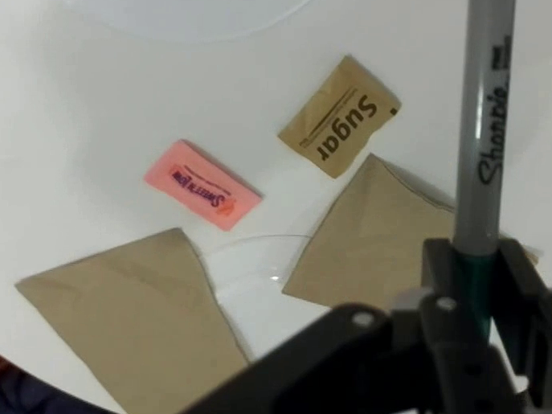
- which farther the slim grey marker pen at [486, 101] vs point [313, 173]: point [313, 173]
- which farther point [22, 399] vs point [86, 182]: point [22, 399]
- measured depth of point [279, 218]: 38 cm
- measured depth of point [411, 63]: 34 cm
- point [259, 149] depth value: 36 cm
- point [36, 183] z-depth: 36 cm
